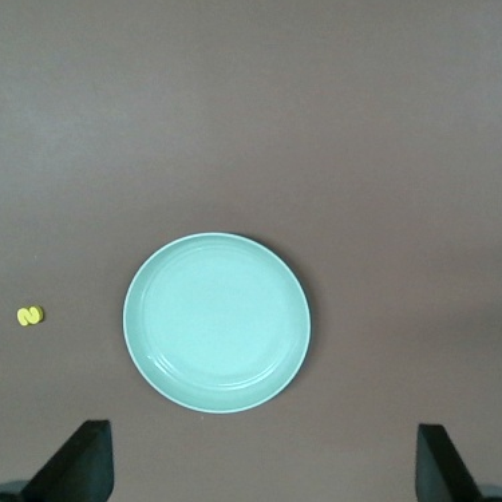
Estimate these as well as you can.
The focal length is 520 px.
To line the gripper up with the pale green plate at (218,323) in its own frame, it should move 7.8 cm left and 7.0 cm down.
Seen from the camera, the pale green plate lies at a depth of 56.9 cm.
